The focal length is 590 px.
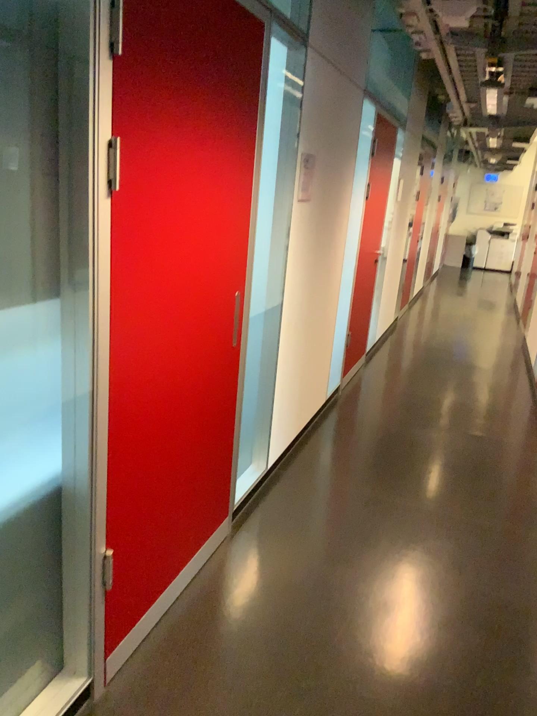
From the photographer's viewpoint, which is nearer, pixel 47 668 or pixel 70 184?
pixel 70 184

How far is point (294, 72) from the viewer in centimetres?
265

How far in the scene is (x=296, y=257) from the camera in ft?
10.1

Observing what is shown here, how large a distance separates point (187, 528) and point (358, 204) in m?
2.78

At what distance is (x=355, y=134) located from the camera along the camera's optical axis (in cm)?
380

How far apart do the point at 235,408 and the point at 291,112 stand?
1.39m

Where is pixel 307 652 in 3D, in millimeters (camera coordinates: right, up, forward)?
(140, -1047, 2064)

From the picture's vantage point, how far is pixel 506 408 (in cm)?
474

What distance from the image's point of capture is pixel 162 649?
6.68 feet

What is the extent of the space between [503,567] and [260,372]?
1416mm

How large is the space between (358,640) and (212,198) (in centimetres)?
164

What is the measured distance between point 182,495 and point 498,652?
1.28 m

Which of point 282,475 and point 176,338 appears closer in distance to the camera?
point 176,338

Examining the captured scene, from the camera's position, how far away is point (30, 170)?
1339 mm

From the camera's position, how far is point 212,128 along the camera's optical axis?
1917mm

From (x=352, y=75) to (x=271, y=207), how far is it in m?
1.32

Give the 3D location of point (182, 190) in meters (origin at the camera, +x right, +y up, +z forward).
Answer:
(-0.26, 0.48, 1.80)

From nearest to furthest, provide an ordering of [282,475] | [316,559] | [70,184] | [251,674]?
[70,184] → [251,674] → [316,559] → [282,475]

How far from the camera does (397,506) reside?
3105mm

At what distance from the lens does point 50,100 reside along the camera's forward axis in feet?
4.41

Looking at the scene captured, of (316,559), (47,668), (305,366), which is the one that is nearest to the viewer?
(47,668)

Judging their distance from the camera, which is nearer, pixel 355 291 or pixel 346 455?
pixel 346 455

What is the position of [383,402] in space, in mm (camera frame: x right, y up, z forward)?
(904, -411, 4648)
